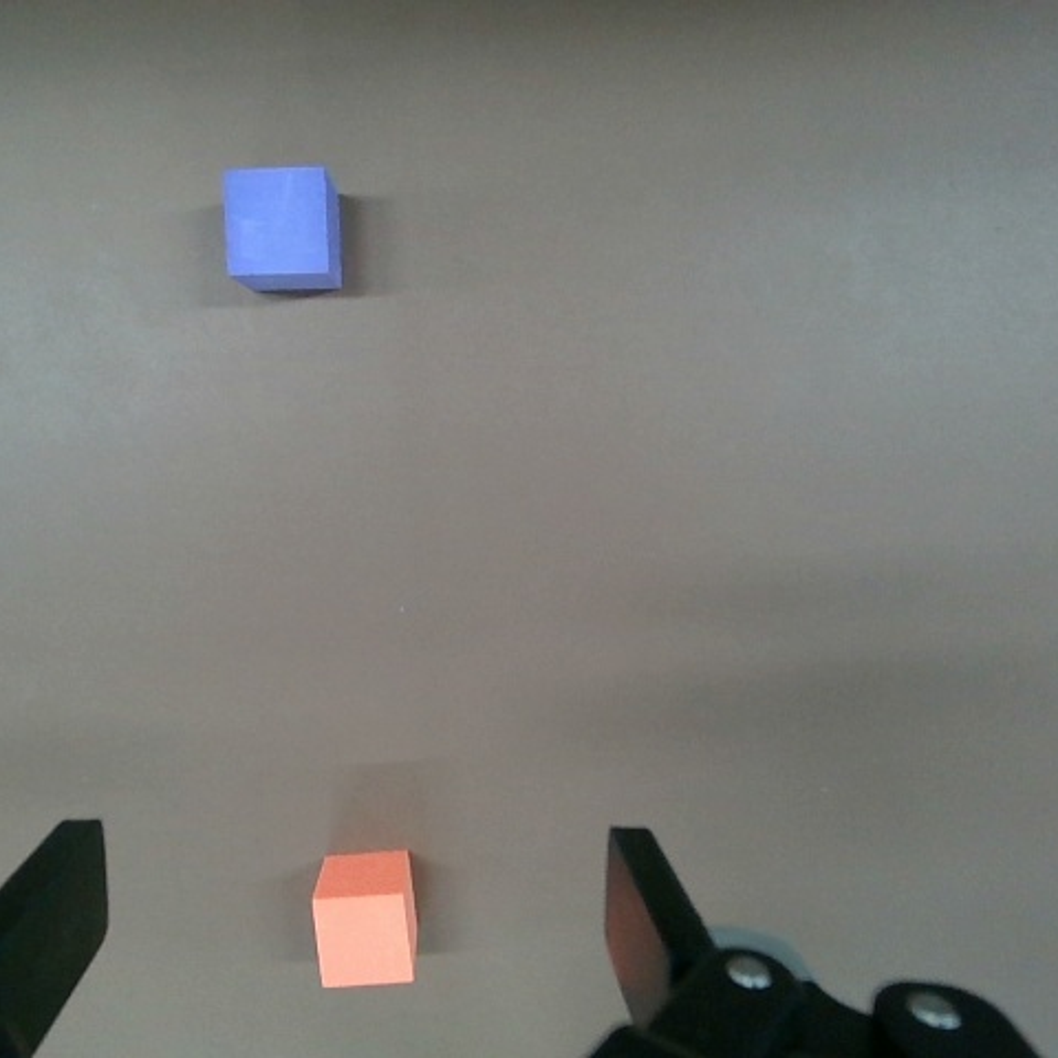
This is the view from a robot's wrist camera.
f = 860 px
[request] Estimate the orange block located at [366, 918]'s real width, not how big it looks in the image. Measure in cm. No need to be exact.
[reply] 7cm
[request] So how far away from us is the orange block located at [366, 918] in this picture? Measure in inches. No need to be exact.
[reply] 22in
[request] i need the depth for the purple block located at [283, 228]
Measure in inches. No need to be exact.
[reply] 19in
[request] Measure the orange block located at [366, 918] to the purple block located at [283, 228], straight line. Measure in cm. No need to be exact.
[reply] 43cm
